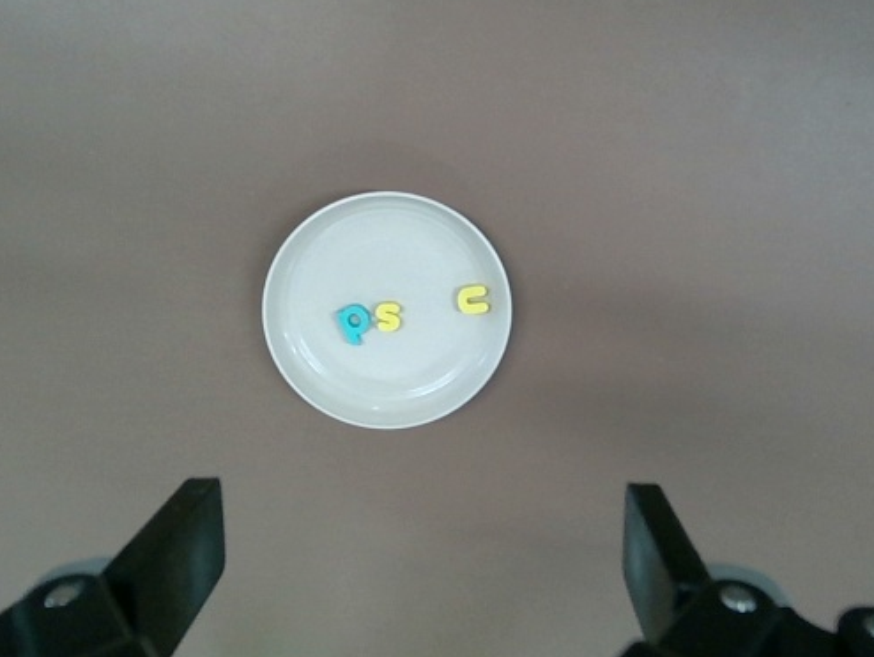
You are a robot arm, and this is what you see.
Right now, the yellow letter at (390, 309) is 41 centimeters from the gripper tips.
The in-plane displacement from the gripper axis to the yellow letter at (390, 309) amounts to 6 centimeters to the left and 4 centimeters down.
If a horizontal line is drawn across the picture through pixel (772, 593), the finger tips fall above it.
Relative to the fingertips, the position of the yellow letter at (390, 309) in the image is higher.
